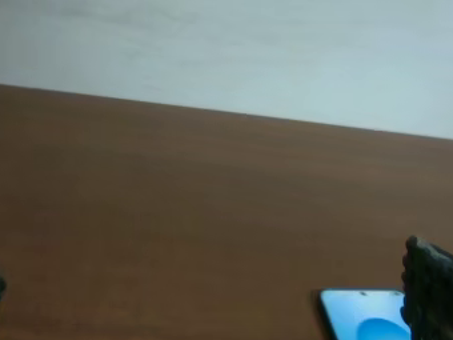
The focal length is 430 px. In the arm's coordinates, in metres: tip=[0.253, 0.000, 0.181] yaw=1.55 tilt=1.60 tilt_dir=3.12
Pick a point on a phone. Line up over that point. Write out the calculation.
Phone: pixel (371, 332)
Where the gripper would land: below the image
Offset right in the image ≈ 0.149 m
Offset up in the image ≈ 0.146 m
Image right, in the arm's axes = (cos(yaw), sin(yaw)) = (cos(1.55), sin(1.55)) = (0.021, 1.000)
Image up, in the arm's axes = (-sin(yaw), cos(yaw)) = (-1.000, 0.021)
Move = offset right × image right + offset up × image up = 0.149 × (0.021, 1.000) + 0.146 × (-1.000, 0.021) = (-0.143, 0.152) m
New position = tip + move = (0.253, 0.000) + (-0.143, 0.152) = (0.110, 0.152) m
Length of the move = √((-0.143)² + 0.152²) = 0.209 m
Lined up before the move (within 0.02 m)? 0.209 ≥ 0.02, so no
